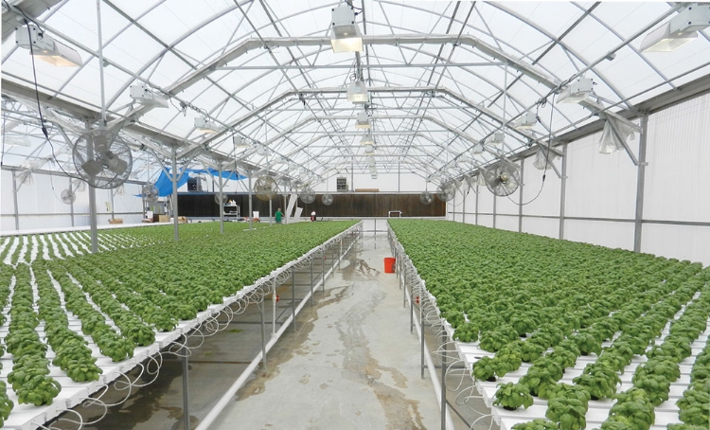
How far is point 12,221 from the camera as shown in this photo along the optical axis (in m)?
21.3

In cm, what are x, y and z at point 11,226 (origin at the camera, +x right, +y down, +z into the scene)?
(-1954, 67, 2128)

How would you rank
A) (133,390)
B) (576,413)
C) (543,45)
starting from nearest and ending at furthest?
1. (576,413)
2. (133,390)
3. (543,45)

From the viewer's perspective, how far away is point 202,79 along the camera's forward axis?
1112 cm

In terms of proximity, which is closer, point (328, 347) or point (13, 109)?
point (328, 347)

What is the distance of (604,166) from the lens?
11.2m

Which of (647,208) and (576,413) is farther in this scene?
(647,208)

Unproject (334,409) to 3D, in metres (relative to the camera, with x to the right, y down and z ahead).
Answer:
(-0.24, 2.30, 4.41)

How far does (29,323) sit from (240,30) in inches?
341

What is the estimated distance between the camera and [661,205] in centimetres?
867

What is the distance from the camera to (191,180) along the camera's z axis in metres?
33.9

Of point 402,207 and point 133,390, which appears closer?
point 133,390

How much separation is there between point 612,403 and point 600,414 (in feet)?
0.63

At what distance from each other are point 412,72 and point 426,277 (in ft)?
33.9

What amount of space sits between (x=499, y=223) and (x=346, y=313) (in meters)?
15.1

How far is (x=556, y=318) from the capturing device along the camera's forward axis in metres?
3.55

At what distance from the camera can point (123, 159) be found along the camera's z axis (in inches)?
203

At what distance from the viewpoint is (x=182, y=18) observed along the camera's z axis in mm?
8641

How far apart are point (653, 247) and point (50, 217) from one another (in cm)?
3041

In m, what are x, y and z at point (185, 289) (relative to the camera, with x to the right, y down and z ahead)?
(-1.98, 0.87, 4.36)

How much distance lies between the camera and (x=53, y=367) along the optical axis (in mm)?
2596

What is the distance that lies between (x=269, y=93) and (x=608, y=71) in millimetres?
10774

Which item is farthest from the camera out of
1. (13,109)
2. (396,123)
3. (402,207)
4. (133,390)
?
(402,207)
